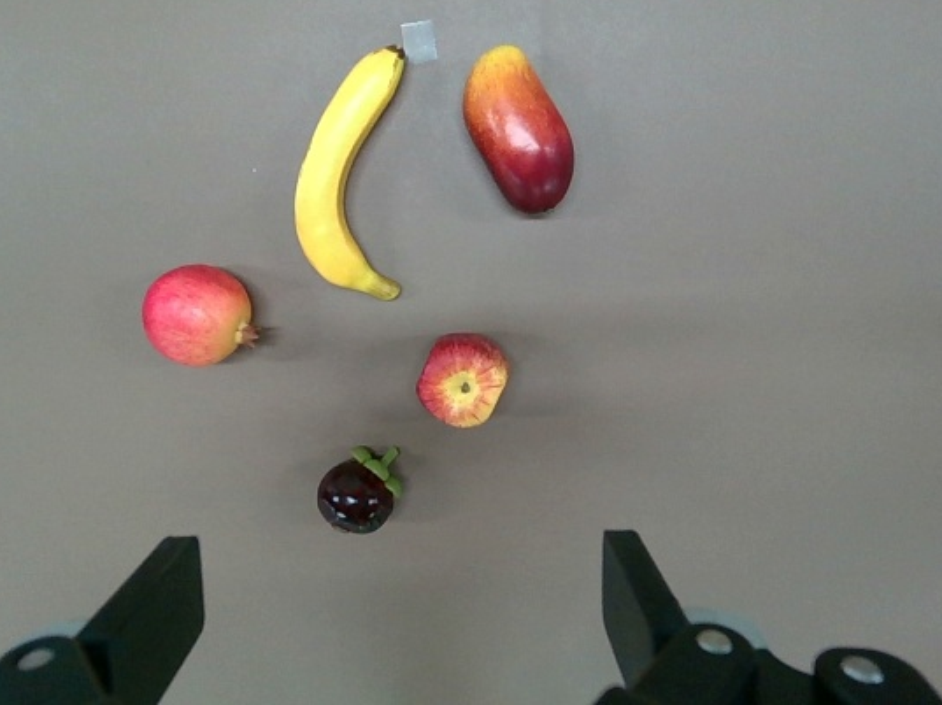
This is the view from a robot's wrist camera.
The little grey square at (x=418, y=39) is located 17 in from the end effector's fingertips.
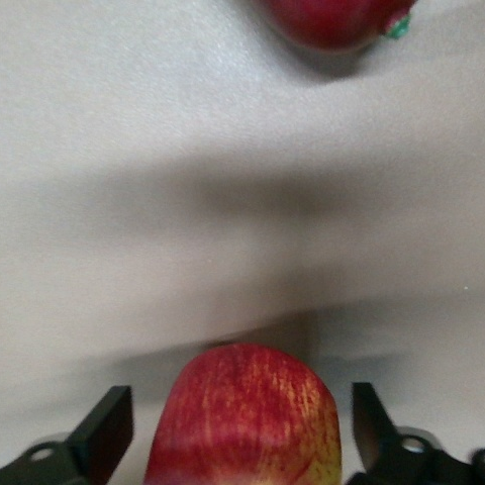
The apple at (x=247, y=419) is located 2 in from the end effector's fingertips.
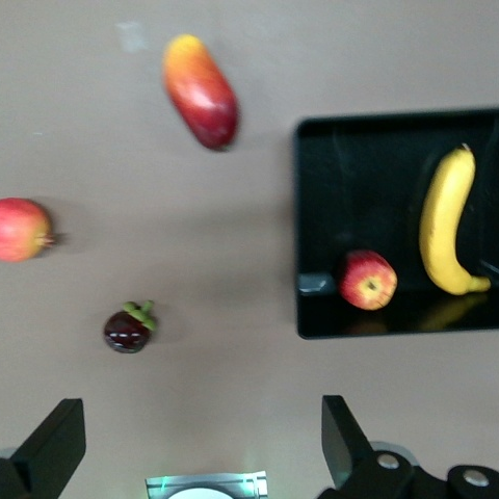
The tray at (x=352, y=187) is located 16 in from the end effector's fingertips.
